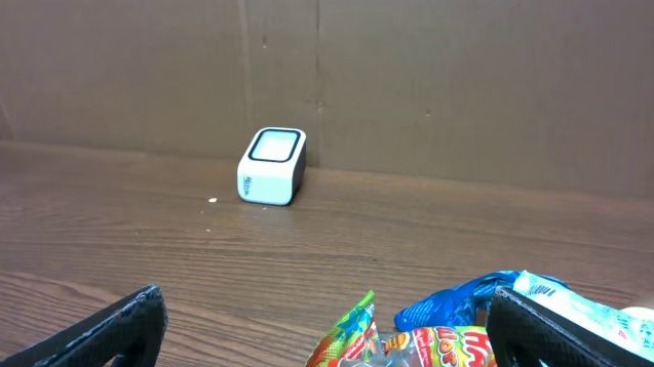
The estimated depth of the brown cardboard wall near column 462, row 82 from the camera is 0.54 m.
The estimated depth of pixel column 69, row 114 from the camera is 0.75 m.
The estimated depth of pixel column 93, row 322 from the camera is 0.07 m.
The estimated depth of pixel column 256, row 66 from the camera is 0.60 m.
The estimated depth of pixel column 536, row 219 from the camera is 0.48 m.
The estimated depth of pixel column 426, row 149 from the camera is 0.59 m.
